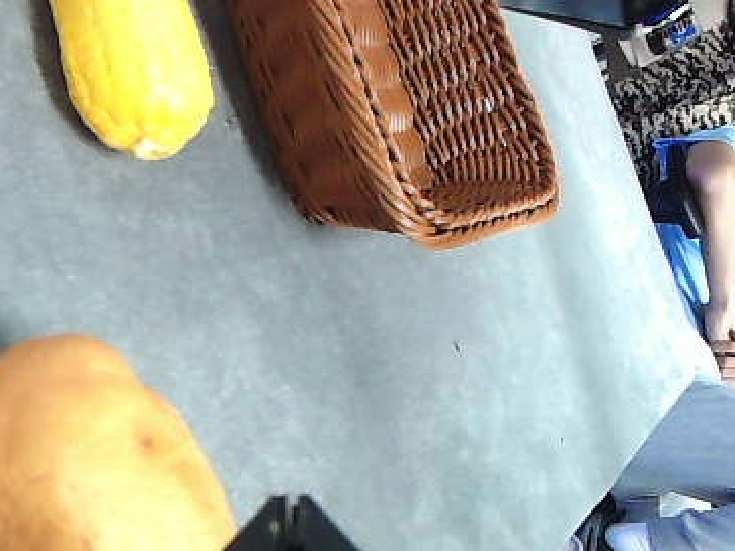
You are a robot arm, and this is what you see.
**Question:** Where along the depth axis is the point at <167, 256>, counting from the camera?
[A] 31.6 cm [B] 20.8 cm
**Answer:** [A] 31.6 cm

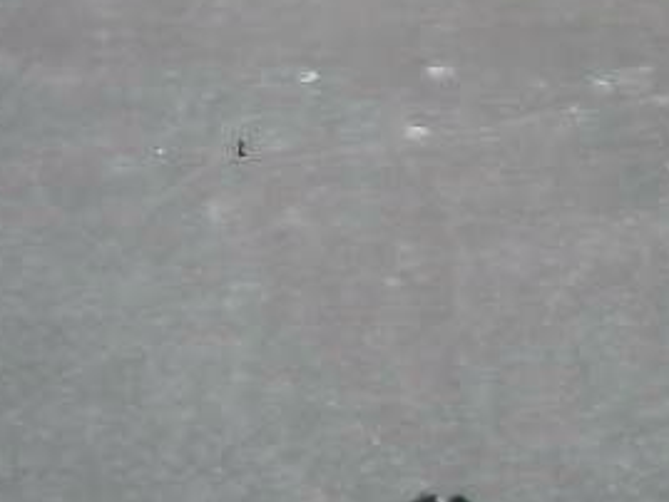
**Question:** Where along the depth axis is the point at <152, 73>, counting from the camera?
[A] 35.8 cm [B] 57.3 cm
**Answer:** [B] 57.3 cm

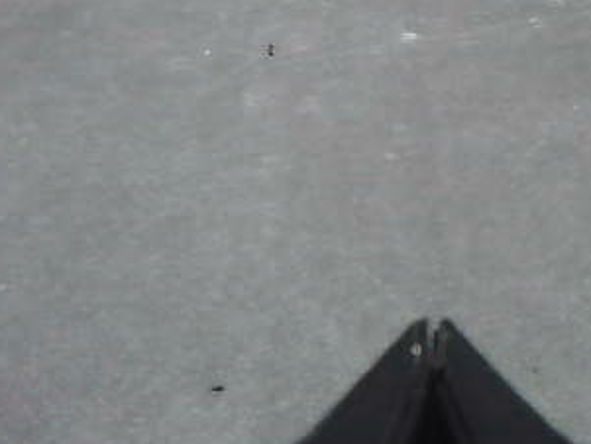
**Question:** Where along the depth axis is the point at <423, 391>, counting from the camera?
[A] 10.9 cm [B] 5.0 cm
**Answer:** [A] 10.9 cm

